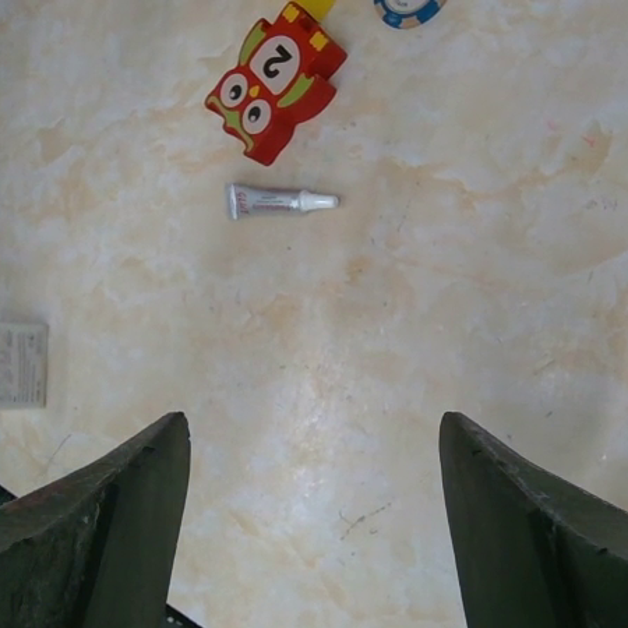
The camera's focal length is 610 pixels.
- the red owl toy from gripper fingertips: 21.0 centimeters
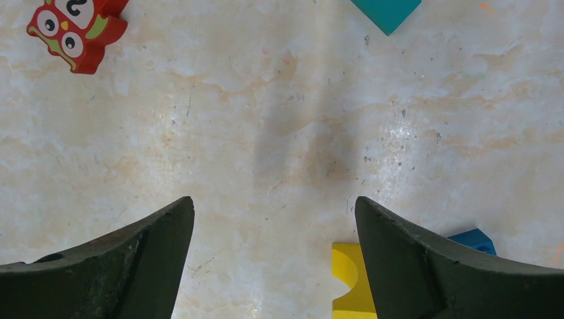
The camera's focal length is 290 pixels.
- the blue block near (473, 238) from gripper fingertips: 15.7 centimeters
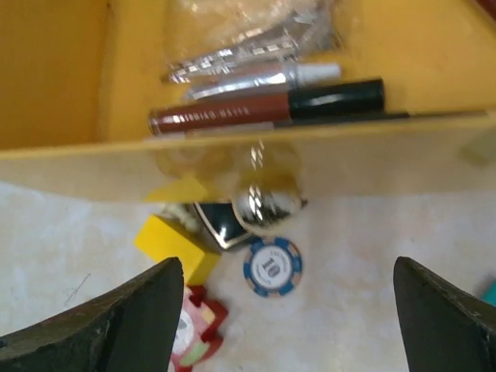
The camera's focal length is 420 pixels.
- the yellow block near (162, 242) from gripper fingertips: 15.0 centimeters
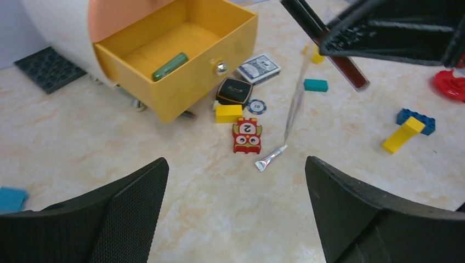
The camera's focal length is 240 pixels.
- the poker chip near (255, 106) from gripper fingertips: 35.1 centimeters
